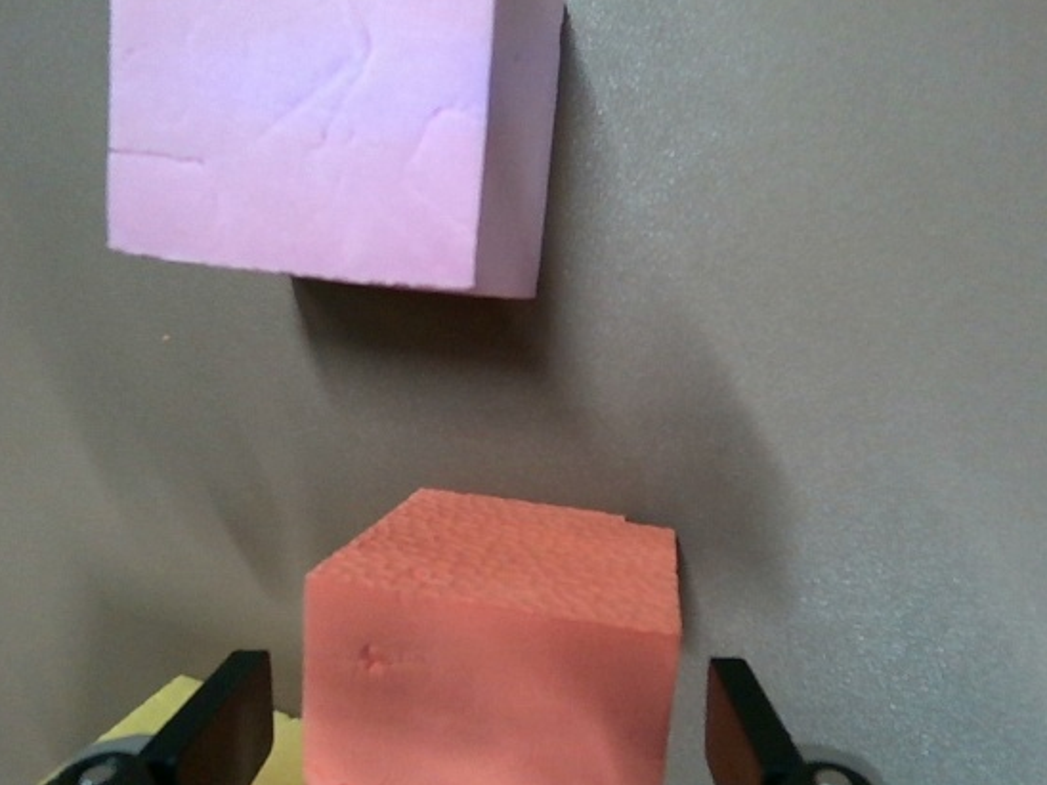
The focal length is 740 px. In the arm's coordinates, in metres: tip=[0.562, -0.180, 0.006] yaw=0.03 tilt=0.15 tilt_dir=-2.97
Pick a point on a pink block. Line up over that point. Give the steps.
Pink block: at (321, 113)
Spot straight below the gripper: (490, 694)
Gap right in the image ≈ -0.012 m
Gap up in the image ≈ 0.111 m
Image right, in the arm's axes = (cos(yaw), sin(yaw)) = (cos(0.03), sin(0.03)) = (1.000, 0.030)
Image up, in the arm's axes = (-sin(yaw), cos(yaw)) = (-0.030, 1.000)
Move = gap right · image right + gap up · image up = -0.012 · (1.000, 0.030) + 0.111 · (-0.030, 1.000) = (-0.015, 0.111) m
Target = tip + move = (0.562, -0.180) + (-0.015, 0.111) = (0.547, -0.069) m
Length of the move = √((-0.015)² + 0.111²) = 0.112 m
Lined up before the move (within 0.02 m)? 0.112 ≥ 0.02, so no
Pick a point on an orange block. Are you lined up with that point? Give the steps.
Orange block: at (491, 686)
Spot straight below the gripper: (490, 694)
Gap right in the image ≈ 0.011 m
Gap up in the image ≈ 0.026 m
Image right, in the arm's axes = (cos(yaw), sin(yaw)) = (cos(0.03), sin(0.03)) = (1.000, 0.030)
Image up, in the arm's axes = (-sin(yaw), cos(yaw)) = (-0.030, 1.000)
Move = gap right · image right + gap up · image up = 0.011 · (1.000, 0.030) + 0.026 · (-0.030, 1.000) = (0.010, 0.026) m
Target = tip + move = (0.562, -0.180) + (0.010, 0.026) = (0.572, -0.154) m
Length of the move = √(0.010² + 0.026²) = 0.028 m
Lined up (within 0.02 m)? 0.028 ≥ 0.02, so no
